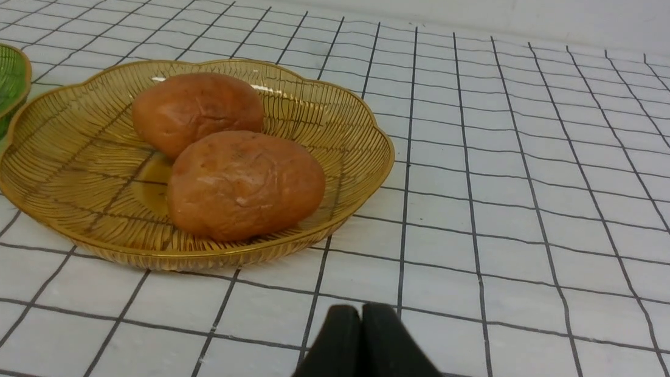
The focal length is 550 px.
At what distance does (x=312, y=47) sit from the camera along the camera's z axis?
0.65 meters

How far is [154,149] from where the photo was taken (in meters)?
0.43

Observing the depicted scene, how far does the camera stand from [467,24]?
74.1 centimetres

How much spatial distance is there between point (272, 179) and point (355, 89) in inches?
10.43

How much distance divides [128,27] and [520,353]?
55.6 cm

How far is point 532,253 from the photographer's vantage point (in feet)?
1.21

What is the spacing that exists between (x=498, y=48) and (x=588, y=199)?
32.1cm

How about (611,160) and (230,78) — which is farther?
(611,160)

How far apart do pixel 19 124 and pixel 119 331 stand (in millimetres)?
177

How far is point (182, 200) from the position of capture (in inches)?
12.39

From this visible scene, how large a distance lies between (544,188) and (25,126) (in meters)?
0.38

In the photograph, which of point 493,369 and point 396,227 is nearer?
point 493,369

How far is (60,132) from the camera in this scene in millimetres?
410

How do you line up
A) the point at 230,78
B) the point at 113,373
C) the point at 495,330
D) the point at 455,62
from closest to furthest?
1. the point at 113,373
2. the point at 495,330
3. the point at 230,78
4. the point at 455,62

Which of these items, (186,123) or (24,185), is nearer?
(24,185)

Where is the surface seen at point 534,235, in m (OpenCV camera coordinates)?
(0.140, 0.033, 0.384)

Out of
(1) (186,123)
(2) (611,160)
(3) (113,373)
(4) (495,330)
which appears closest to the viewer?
(3) (113,373)

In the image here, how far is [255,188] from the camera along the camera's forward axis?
31.6 cm

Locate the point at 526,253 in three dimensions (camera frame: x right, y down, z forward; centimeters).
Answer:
(12.8, 4.3, 36.7)

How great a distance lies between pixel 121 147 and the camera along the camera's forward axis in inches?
16.86

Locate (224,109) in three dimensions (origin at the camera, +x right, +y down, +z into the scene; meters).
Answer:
(-0.078, -0.056, 0.395)

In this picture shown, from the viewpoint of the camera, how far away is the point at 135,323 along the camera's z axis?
29.4 centimetres

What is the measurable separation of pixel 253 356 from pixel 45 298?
0.12 metres
